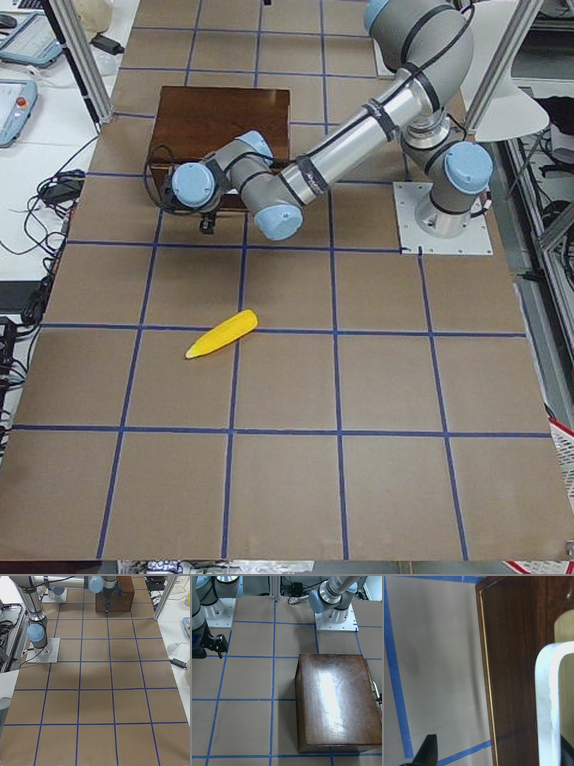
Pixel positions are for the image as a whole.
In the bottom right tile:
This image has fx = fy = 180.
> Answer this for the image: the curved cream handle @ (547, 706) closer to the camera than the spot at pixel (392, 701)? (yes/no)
yes
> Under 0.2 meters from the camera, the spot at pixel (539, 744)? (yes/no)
yes
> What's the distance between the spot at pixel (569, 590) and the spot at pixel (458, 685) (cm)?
16.9 centimeters
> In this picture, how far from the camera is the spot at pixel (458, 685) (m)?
0.252 meters
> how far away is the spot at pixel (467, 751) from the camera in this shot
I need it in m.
0.264 meters
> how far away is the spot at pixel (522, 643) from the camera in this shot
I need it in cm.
19.0 centimeters
